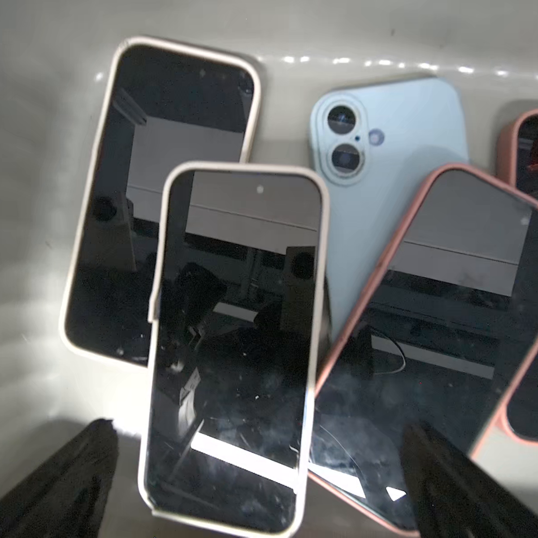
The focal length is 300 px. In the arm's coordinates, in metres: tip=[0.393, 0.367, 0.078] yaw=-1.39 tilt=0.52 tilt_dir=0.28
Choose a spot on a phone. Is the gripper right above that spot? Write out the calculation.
Phone: at (180, 110)
Spot straight below the gripper: (268, 389)
Offset right in the image ≈ -0.044 m
Offset up in the image ≈ 0.124 m
Image right, in the arm's axes = (cos(yaw), sin(yaw)) = (cos(-1.39), sin(-1.39)) = (0.180, -0.984)
Image up, in the arm's axes = (-sin(yaw), cos(yaw)) = (0.984, 0.180)
Move = offset right × image right + offset up × image up = -0.044 × (0.180, -0.984) + 0.124 × (0.984, 0.180) = (0.114, 0.066) m
New position = tip + move = (0.393, 0.367) + (0.114, 0.066) = (0.507, 0.433) m
Distance to move = √(0.114² + 0.066²) = 0.132 m
Lined up (within 0.02 m)? 0.132 ≥ 0.02, so no
